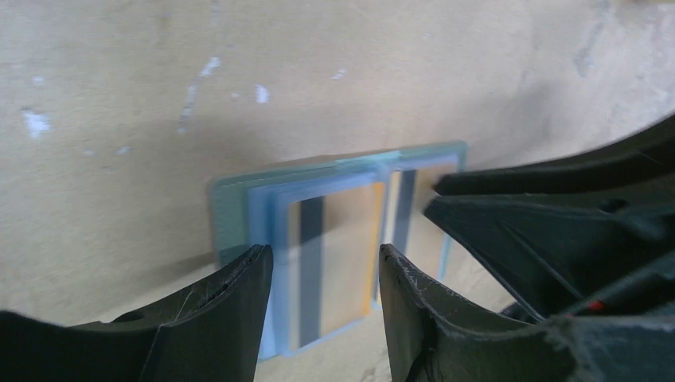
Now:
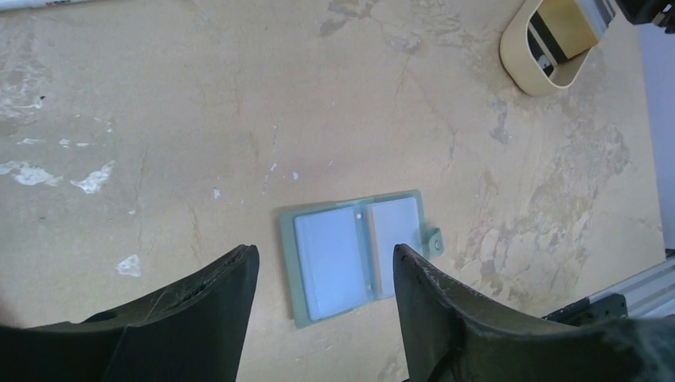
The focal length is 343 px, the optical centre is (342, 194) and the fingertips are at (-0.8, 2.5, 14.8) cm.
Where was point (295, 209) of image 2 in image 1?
[253, 172]
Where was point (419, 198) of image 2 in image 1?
[463, 155]
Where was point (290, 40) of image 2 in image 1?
out of view
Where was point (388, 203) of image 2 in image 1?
[423, 164]
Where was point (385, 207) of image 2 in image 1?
[418, 171]
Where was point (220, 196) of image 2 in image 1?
[51, 132]
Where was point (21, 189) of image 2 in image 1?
out of view
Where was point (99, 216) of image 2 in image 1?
out of view
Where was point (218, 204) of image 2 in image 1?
[52, 159]
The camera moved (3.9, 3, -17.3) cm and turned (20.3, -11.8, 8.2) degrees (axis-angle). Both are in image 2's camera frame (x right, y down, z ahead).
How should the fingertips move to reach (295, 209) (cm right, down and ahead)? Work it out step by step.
Same point in image 1: (253, 172)
Lens distortion: small
Corrected for the turn = (253, 172) rotated by (-20.3, 11.8, -8.2) degrees = (330, 303)
Parallax in y = 303 - 209 = 94 px
Pixels from centre = 303 - 194 = 109 px
Depth = (focal length * move down - pixels from centre * move ahead) / parallax = (343 * 3 - 109 * (-17.3)) / 94 = (1029 - (-1885.7)) / 94 = 2914.7 / 94 = 31.0 cm
Right of the camera = (x - centre x) * depth / focal length = (295 - 342) * 31.0 / 343 = -4.2 cm
Down from the camera = (y - centre y) * depth / focal length = (209 - 194) * 31.0 / 343 = 1.4 cm
Offset = (right, down, depth) - fingertips = (-4.2, 1.4, 31.0) - (-0.8, 2.5, 14.8) = (-3.4, -1.1, 16.2) cm
Between the fingers? no
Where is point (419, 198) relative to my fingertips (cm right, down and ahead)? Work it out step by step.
Same point in image 1: (463, 155)
Lens distortion: small
Corrected for the turn = (463, 155) rotated by (-20.3, 11.8, -8.2) degrees = (554, 256)
Parallax in x = 554 - 419 = 135 px
Pixels from centre = 554 - 342 = 212 px
Depth = (focal length * move right - pixels from centre * move ahead) / parallax = (343 * 3.9 - 212 * (-17.3)) / 135 = (1337.7 - (-3667.6)) / 135 = 5005.3 / 135 = 37.1 cm
Right of the camera = (x - centre x) * depth / focal length = (419 - 342) * 37.1 / 343 = 8.3 cm
Down from the camera = (y - centre y) * depth / focal length = (198 - 194) * 37.1 / 343 = 0.4 cm
Offset = (right, down, depth) - fingertips = (8.3, 0.4, 37.1) - (-0.8, 2.5, 14.8) = (9.1, -2.1, 22.3) cm
Between the fingers? no
